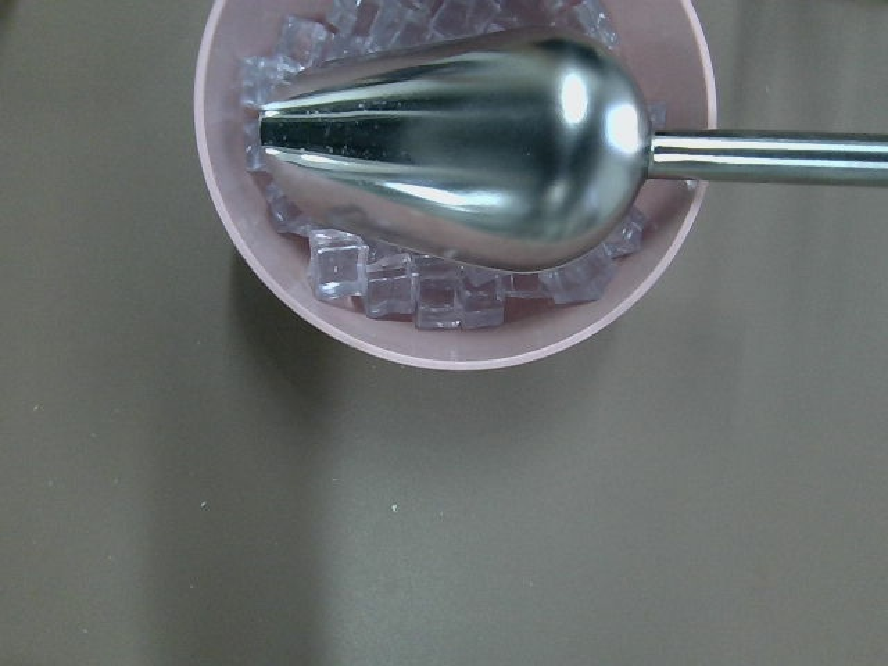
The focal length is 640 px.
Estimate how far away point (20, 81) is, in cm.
32.8
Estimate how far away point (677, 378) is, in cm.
35.3
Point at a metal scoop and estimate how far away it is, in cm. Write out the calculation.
Pixel: (501, 149)
Edges: (555, 31), (594, 246)
Size in the image = √((594 - 555)² + (246 - 31)²) = 219 px
Real size ≈ 8.2 cm
Depth = focal length · real size / size in the image = 640 · 8.2 / 219 = 24.0 cm
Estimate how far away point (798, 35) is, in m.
0.358
